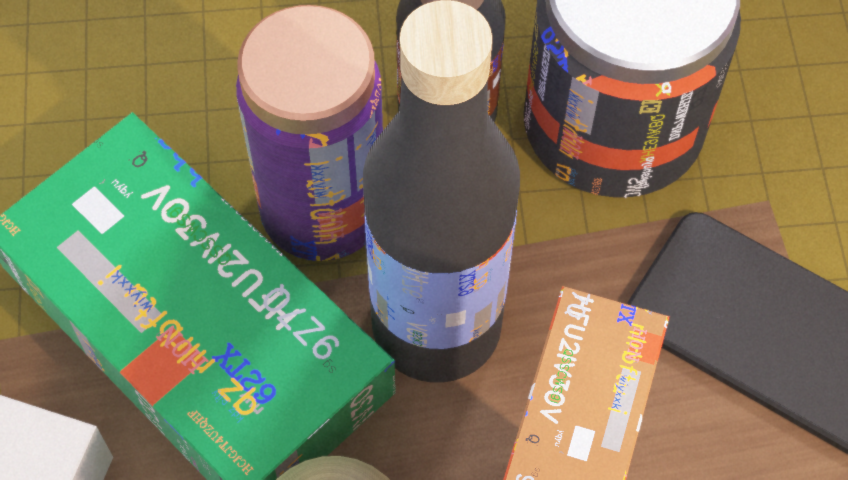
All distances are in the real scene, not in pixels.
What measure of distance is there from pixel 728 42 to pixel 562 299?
0.687 feet

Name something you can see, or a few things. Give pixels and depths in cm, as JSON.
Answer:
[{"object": "jar", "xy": [309, 127], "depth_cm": 61.0}]

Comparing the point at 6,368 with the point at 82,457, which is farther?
the point at 6,368

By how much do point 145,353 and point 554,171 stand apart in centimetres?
21.4

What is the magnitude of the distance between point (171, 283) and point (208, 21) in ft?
0.564

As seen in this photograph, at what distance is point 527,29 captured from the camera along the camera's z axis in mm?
779

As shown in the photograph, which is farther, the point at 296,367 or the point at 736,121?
the point at 736,121

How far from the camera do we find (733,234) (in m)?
0.717

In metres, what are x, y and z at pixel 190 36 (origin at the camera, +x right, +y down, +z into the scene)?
(-0.118, -0.103, 0.776)

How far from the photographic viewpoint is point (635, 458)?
0.676m

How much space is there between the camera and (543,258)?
0.720 metres

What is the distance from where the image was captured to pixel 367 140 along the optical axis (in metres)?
0.638

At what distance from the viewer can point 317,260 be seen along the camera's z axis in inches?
28.06

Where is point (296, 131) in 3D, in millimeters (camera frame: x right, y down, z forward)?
(-51, -43, 613)

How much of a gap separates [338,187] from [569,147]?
0.117 metres

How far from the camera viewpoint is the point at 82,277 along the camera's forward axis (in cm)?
66.9

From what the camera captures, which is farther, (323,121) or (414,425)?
(414,425)

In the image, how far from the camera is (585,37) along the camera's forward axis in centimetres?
64.1
